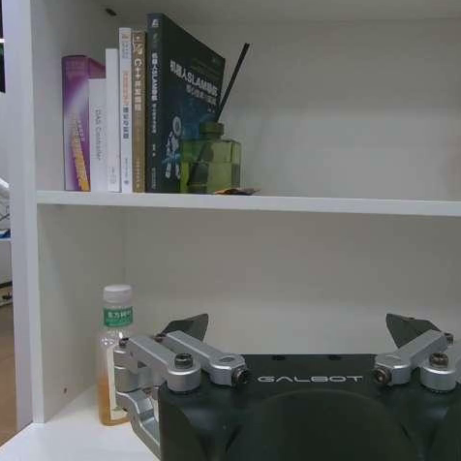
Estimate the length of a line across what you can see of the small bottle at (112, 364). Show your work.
Physical span ≈ 20.7 cm
Endpoints: (109, 425), (118, 284)
Span in pixels = √((118 - 109)² + (425 - 284)²) = 141 px
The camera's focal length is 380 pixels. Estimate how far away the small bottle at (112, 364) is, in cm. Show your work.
Distance = focal length · physical span / span in pixels = 380 · 20.7 / 141 = 55.8 cm
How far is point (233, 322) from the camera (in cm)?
76.5
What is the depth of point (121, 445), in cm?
52.2
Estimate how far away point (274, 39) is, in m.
0.703
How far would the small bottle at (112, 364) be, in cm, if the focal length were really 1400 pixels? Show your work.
Distance = focal length · physical span / span in pixels = 1400 · 20.7 / 141 = 205.5 cm
